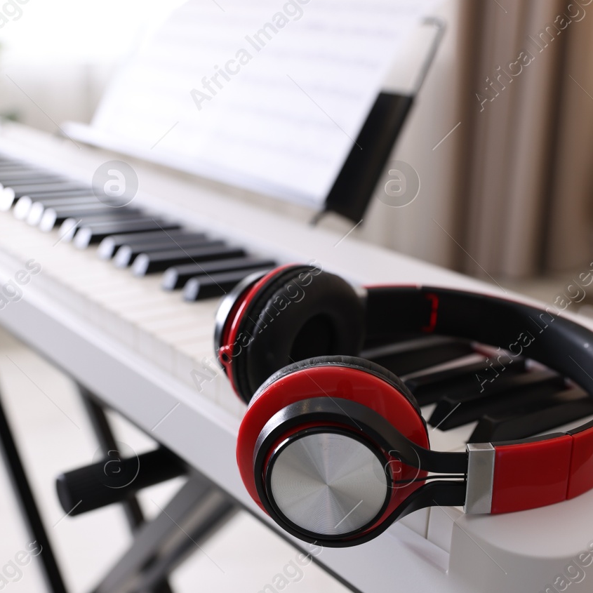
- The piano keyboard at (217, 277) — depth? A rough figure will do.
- 31 inches
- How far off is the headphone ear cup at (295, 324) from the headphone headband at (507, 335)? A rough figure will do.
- 5 inches
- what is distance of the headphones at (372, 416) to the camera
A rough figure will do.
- 19 inches
